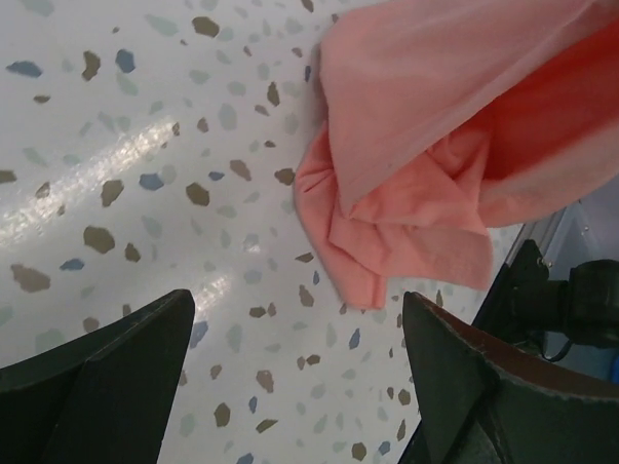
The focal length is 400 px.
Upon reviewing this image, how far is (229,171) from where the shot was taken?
11.93 inches

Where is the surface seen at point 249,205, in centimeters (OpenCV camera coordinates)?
(-4.6, -2.0, 31.0)

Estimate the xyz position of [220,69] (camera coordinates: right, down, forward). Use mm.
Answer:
(-69, -125, 308)

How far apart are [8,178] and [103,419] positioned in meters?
0.20

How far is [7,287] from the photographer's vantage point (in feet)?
0.71

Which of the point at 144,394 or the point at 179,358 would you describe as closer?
the point at 144,394

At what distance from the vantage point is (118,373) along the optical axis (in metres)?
0.09

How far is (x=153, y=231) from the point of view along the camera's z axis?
10.45 inches

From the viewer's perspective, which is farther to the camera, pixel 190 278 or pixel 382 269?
pixel 382 269

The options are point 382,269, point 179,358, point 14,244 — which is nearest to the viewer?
point 179,358

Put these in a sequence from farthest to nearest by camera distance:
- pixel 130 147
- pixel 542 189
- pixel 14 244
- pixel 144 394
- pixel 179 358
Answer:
pixel 542 189 → pixel 130 147 → pixel 14 244 → pixel 179 358 → pixel 144 394

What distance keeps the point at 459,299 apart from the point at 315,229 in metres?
0.22

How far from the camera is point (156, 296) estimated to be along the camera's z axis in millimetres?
263

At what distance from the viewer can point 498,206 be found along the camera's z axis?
0.33 metres

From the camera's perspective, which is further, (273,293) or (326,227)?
(326,227)

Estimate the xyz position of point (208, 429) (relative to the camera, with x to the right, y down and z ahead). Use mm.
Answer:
(-69, 135, 273)

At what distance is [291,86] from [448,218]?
0.568 feet

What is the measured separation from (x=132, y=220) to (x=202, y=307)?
75 mm

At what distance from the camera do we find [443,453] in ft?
0.33

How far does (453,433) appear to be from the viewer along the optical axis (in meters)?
0.09

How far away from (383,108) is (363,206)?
83 millimetres

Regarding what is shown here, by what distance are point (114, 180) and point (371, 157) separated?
174 mm

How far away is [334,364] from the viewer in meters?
0.34
